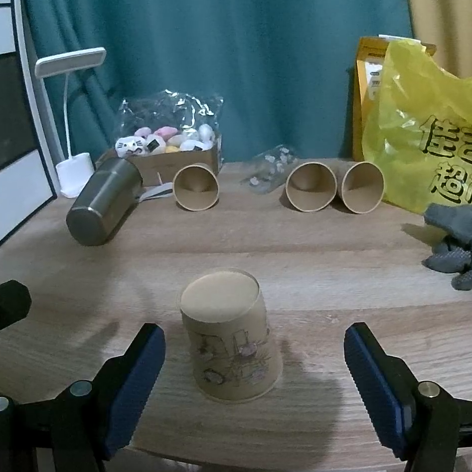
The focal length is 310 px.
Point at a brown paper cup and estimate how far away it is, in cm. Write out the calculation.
Location: (234, 354)
Opposite edges: (190, 343), (268, 327)
Apparent size = sqrt((268 - 190)^2 + (343 - 327)^2) = 80 px
True size ≈ 5.0 cm
Depth = focal length * true size / apparent size = 310 * 5.0 / 80 = 19.4 cm
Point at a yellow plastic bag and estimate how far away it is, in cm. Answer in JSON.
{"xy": [447, 139], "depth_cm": 36.0}
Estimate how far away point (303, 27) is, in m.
0.47
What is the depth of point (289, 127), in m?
0.61
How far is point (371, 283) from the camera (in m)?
0.30
